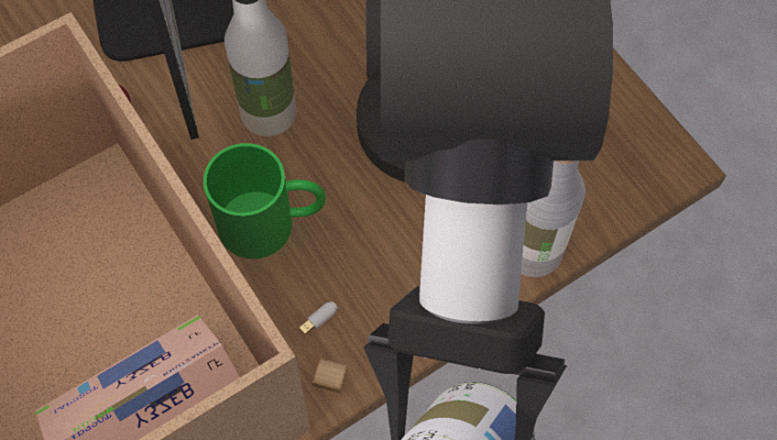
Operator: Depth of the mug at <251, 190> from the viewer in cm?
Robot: 116.8 cm
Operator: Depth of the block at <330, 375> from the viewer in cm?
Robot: 107.9 cm
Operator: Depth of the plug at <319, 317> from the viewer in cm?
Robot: 110.8 cm
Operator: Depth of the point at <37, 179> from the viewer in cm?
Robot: 116.4 cm
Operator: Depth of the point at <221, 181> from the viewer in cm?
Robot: 111.9 cm
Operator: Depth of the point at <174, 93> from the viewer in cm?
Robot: 122.7 cm
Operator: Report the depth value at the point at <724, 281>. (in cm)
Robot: 197.1 cm
